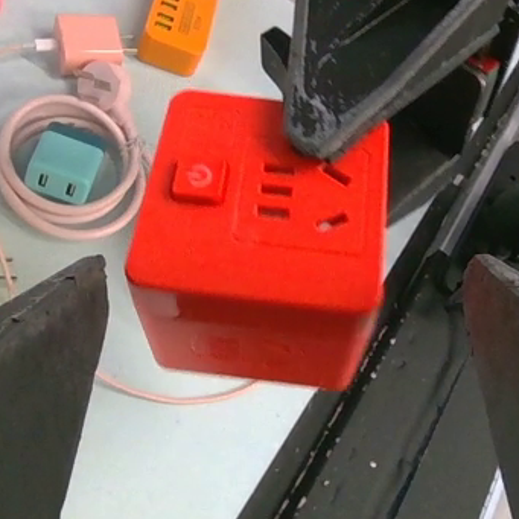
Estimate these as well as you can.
Input: Real dimensions only: which is smaller, the red cube at pixel (256, 251) or the teal cube at pixel (64, 168)?
Output: the teal cube
Input: In the picture, is the teal cube at pixel (64, 168) further left or further right than the red cube at pixel (256, 251)?
Output: left
Input: relative to the camera, is the teal cube at pixel (64, 168) farther or closer than the red cube at pixel (256, 251)?
Output: farther
Input: Which is it in the photo: is the teal cube at pixel (64, 168) up or down from the red cube at pixel (256, 251)?
Output: up
